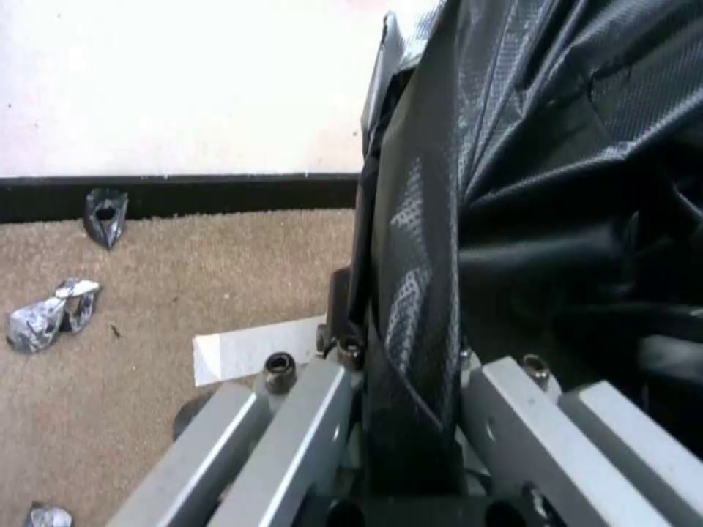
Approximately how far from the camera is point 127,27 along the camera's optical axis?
14.53 inches

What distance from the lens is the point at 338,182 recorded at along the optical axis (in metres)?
0.580

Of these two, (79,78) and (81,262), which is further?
(81,262)

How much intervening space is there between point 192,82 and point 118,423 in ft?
0.999

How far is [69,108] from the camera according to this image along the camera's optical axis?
1.330ft

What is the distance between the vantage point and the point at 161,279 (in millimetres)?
484

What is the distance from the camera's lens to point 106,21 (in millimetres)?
360

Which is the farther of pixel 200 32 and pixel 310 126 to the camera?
pixel 310 126

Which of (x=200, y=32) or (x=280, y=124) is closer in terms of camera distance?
(x=200, y=32)

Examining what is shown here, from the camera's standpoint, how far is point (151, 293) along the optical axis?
471 millimetres

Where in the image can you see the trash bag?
(513, 146)

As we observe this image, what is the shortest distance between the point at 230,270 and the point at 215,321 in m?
0.067

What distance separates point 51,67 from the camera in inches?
14.72

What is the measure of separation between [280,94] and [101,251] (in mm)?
292

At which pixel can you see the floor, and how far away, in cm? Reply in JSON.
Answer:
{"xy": [184, 277], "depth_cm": 49.3}

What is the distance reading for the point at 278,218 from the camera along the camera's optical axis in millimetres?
582

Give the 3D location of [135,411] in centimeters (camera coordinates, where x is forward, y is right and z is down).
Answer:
(40.0, -24.3, 12.2)

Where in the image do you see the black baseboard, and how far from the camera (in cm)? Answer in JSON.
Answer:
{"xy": [184, 195], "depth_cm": 52.3}

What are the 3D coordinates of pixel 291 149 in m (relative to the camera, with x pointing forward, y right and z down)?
(0.527, -0.088, -0.130)

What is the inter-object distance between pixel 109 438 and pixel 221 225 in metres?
0.259
